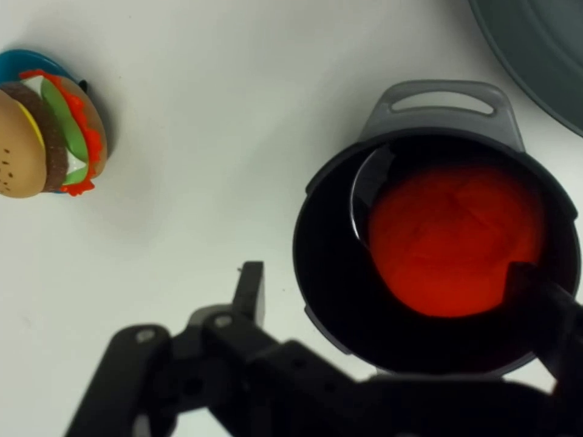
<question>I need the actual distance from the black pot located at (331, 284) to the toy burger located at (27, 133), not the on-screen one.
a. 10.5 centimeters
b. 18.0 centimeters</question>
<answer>b</answer>
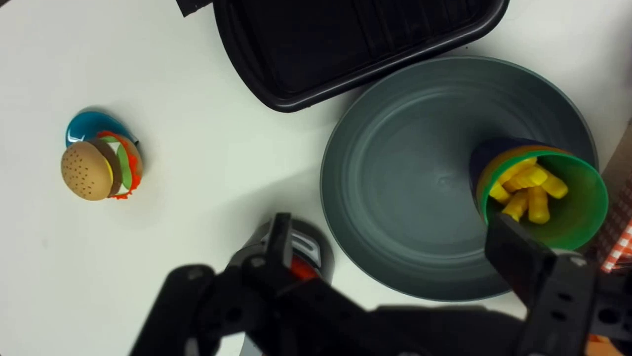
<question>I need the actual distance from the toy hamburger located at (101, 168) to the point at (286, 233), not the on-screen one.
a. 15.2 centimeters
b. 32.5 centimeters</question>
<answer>b</answer>
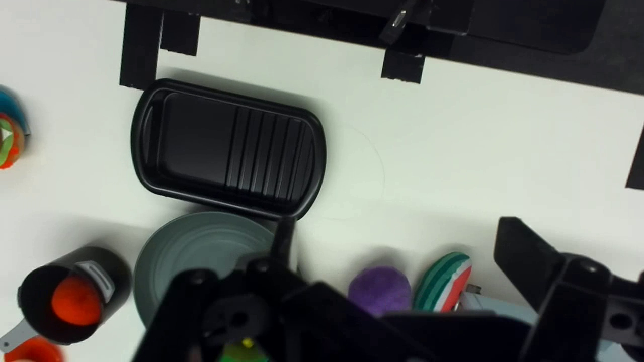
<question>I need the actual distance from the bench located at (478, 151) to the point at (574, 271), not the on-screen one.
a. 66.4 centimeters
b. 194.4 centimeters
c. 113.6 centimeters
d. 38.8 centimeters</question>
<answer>d</answer>
